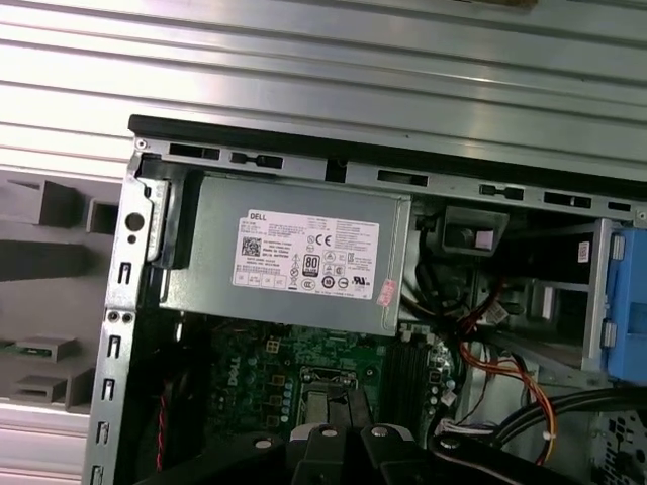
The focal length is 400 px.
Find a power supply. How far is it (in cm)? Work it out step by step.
Location: (287, 253)
Endpoints: (192, 240), (403, 266)
Span in the image = √((403 − 192)² + (266 − 240)²) = 213 px
Actual span ≈ 11.8 cm
Depth = focal length × actual span ÷ span in the image = 400 × 11.8 ÷ 213 = 22.2 cm
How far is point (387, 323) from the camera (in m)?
0.222
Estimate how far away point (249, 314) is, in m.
0.221
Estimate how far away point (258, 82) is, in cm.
38.5
